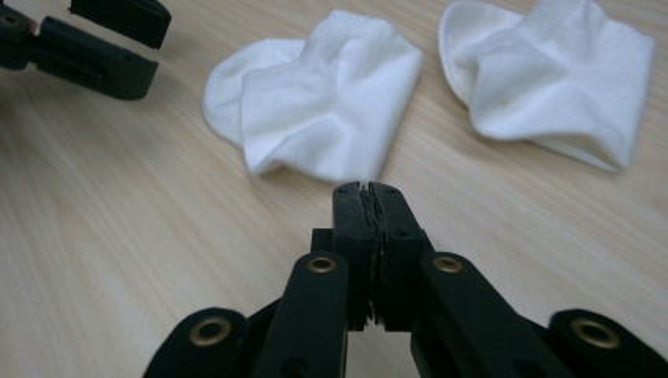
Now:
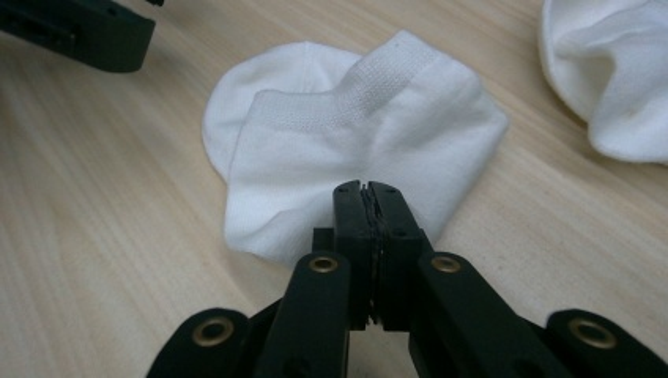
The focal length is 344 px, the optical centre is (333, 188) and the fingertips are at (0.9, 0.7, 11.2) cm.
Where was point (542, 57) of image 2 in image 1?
[442, 65]
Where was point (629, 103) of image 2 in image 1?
[496, 96]
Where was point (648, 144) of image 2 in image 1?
[517, 126]
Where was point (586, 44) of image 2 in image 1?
[471, 55]
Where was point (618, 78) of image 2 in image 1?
[483, 77]
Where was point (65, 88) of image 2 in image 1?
[66, 108]
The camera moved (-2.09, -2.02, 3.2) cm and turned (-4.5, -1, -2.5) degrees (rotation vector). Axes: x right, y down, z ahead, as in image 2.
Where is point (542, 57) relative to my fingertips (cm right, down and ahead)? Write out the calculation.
Match in image 1: (442, 65)
Lens distortion: small
Corrected for the turn = (442, 65) rotated by (4.5, 1, 2.5) degrees = (458, 38)
Disparity in x = 458 - 542 = -84 px
Pixels from centre = 458 - 333 = 125 px
Depth = (focal length * move right - pixels from centre * move ahead) / disparity = (344 * (-2.09) - 125 * 3.2) / (-84) = (-718.96 - 400) / (-84) = -1118.96 / (-84) = 13.3 cm
Right of the camera = (x - centre x) * depth / focal length = (542 - 333) * 13.3 / 344 = 8.1 cm
Down from the camera = (y - centre y) * depth / focal length = (57 - 188) * 13.3 / 344 = -5.1 cm
From the fingertips = (right, down, depth) - fingertips = (8.1, -5.1, 13.3) - (0.9, 0.7, 11.2) = (7.2, -5.8, 2.1) cm
Between the fingers? no
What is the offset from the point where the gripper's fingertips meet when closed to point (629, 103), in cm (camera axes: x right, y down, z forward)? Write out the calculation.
Match in image 1: (496, 96)
Lens distortion: small
Corrected for the turn = (496, 96) rotated by (4.5, 1, 2.5) degrees = (512, 73)
Disparity in x = 512 - 629 = -117 px
Pixels from centre = 512 - 333 = 179 px
Depth = (focal length * move right - pixels from centre * move ahead) / disparity = (344 * (-2.09) - 179 * 3.2) / (-117) = (-718.96 - 572.8) / (-117) = -1291.76 / (-117) = 11.0 cm
Right of the camera ≈ 9.6 cm
Down from the camera ≈ -2.8 cm
From the fingertips = (right, down, depth) - fingertips = (9.6, -2.8, 11.0) - (0.9, 0.7, 11.2) = (8.7, -3.5, -0.2) cm
Between the fingers? no
